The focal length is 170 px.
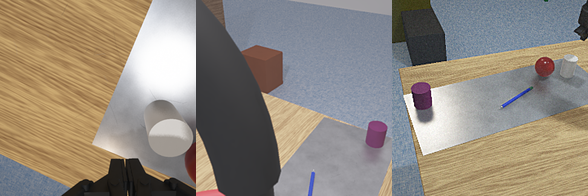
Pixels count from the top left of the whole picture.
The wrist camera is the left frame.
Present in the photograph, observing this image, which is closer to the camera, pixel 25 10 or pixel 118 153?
pixel 25 10

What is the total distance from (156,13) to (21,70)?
172 mm

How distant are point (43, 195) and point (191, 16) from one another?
1424mm

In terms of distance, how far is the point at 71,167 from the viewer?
252mm

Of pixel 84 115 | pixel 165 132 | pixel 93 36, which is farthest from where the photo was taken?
pixel 84 115

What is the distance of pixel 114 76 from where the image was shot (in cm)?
20.0

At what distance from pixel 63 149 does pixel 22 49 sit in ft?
0.469

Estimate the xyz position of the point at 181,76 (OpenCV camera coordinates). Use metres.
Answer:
(0.095, -0.024, 0.184)

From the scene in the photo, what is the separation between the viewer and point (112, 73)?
0.199 m

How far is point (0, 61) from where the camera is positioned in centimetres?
22.1

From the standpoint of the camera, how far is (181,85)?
0.187 metres

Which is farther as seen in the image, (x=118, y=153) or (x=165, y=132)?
(x=118, y=153)

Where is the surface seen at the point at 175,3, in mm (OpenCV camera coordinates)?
(78, -95, 165)

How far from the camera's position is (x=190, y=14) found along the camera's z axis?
0.165 metres

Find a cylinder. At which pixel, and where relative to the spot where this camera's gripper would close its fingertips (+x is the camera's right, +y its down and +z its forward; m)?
[167, 129], offset (0.044, -0.018, 0.036)

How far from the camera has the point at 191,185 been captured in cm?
22.3

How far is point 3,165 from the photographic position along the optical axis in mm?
1221

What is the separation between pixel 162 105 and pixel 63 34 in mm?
138
